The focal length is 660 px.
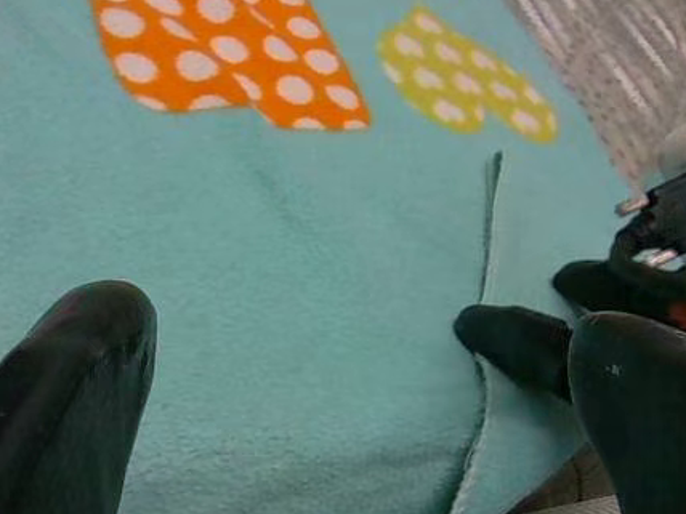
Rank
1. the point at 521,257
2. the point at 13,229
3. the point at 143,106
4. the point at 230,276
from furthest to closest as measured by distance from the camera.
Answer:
the point at 521,257 > the point at 143,106 > the point at 230,276 > the point at 13,229

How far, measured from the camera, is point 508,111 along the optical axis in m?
0.41

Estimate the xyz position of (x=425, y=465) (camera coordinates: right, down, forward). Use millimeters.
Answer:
(29, 73, 227)

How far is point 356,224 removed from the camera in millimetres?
279

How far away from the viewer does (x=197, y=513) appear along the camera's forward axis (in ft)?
0.61

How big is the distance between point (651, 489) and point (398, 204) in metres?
0.23

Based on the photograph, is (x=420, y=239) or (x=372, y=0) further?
(x=372, y=0)

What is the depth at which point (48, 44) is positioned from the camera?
267 mm

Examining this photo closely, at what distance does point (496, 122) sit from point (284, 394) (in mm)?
242

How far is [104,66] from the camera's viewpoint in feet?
0.90

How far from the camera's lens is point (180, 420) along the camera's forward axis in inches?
7.53

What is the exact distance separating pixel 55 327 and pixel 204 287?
14.8 cm

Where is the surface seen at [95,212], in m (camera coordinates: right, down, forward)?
(-0.086, -0.015, 0.225)

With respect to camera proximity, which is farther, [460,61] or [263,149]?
[460,61]

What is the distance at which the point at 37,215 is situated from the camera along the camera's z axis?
0.21 m

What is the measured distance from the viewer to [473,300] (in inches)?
11.05

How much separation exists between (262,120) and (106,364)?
9.13 inches

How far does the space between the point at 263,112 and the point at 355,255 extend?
0.275 feet

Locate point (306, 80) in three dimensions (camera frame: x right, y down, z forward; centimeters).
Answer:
(-1.8, -8.8, 33.1)

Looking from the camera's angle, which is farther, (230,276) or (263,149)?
(263,149)

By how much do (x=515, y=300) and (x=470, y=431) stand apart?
0.247 ft

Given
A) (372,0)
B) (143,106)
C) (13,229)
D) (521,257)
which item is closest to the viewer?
(13,229)

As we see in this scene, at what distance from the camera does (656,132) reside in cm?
51.0
